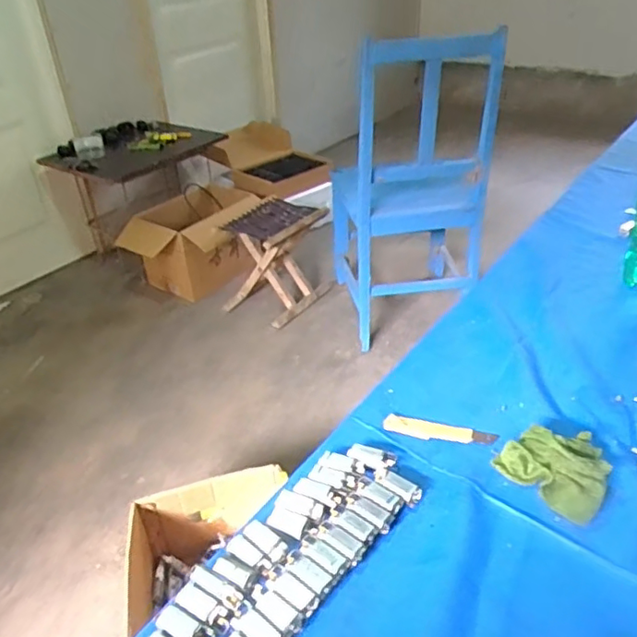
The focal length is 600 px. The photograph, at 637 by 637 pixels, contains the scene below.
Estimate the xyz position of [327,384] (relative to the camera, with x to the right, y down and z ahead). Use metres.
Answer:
(0.025, 0.192, 1.727)

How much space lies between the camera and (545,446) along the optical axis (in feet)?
1.83

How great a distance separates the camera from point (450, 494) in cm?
55.9

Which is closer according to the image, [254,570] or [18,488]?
[254,570]

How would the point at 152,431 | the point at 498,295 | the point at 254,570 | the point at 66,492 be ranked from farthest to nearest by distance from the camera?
the point at 152,431
the point at 66,492
the point at 498,295
the point at 254,570

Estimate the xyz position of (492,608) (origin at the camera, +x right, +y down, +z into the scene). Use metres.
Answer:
(0.136, 0.228, 0.466)

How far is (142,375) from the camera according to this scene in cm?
178.3

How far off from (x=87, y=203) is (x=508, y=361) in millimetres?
1889

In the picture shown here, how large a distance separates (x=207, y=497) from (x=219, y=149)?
1.47 metres

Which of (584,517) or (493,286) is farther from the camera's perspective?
(493,286)

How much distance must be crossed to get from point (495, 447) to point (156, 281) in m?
1.65

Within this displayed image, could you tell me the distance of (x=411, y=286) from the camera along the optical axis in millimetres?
1708

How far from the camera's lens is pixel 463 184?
156.6cm

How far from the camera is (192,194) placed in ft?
6.83

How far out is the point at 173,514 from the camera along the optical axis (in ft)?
3.86

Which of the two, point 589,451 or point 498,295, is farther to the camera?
point 498,295

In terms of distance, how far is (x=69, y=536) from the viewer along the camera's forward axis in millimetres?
1317

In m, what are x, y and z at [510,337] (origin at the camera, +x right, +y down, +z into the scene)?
(0.243, 0.024, 0.750)

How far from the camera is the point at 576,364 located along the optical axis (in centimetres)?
71.0

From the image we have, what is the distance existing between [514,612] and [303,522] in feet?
0.61

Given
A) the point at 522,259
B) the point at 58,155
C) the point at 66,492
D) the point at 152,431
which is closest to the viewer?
the point at 522,259

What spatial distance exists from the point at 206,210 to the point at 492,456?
5.697 feet

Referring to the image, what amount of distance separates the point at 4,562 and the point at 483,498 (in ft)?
3.73
